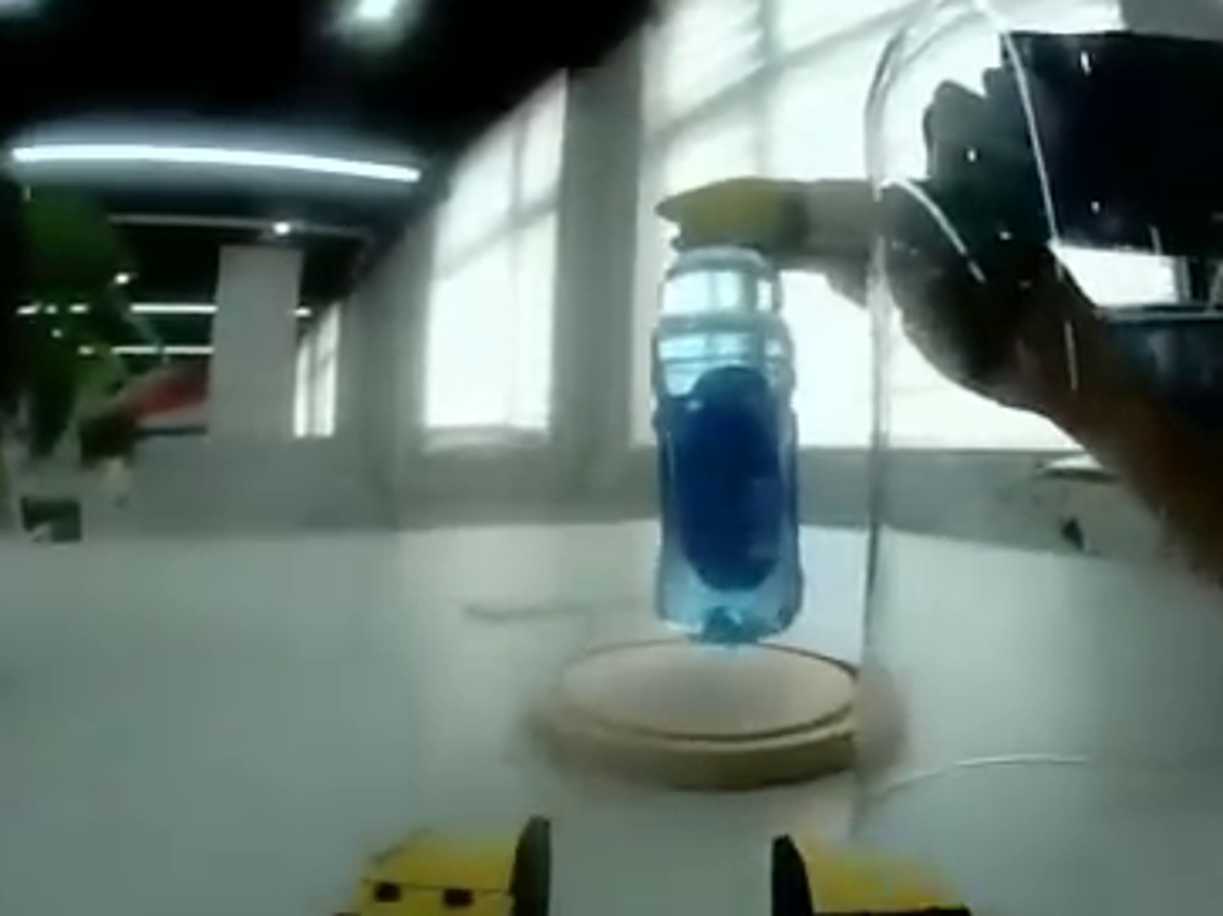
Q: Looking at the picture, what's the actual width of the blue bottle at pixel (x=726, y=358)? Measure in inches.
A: The blue bottle at pixel (x=726, y=358) has a width of 2.4 in.
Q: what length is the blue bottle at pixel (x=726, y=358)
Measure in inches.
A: The length of the blue bottle at pixel (x=726, y=358) is about 7.0 in.
